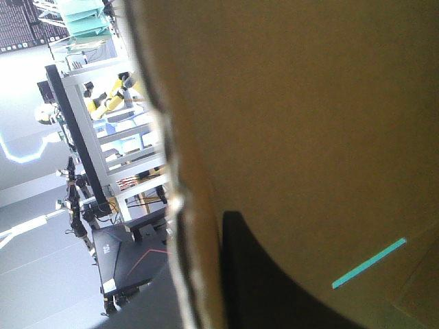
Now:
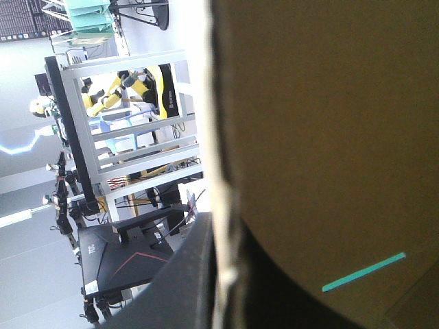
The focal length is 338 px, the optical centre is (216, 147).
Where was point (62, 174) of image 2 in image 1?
[72, 178]
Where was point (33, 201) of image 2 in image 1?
[47, 207]
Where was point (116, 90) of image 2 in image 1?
[118, 92]
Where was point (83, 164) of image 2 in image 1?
[91, 168]
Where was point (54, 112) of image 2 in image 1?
[59, 119]
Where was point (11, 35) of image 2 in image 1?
[10, 46]
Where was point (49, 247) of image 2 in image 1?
[66, 251]
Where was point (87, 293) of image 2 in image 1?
[106, 291]
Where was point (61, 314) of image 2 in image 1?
[82, 315]
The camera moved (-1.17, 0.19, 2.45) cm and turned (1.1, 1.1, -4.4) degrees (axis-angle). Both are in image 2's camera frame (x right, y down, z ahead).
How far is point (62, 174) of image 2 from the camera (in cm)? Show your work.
Match in image 1: (72, 178)
Lens distortion: small
With the camera's turn undone = (72, 178) rotated by (-1.1, -1.1, 4.4) degrees = (62, 173)
Parallax in y = 173 - 174 = -1 px, too small to triangulate
Estimated depth ≈ 259.1 cm
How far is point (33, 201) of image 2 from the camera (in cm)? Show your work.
Match in image 1: (47, 207)
Lens distortion: small
With the camera's turn undone = (47, 207) rotated by (-1.1, -1.1, 4.4) degrees = (34, 201)
Parallax in x = 34 - 33 = 1 px, too small to triangulate
Estimated depth ≈ 429.1 cm
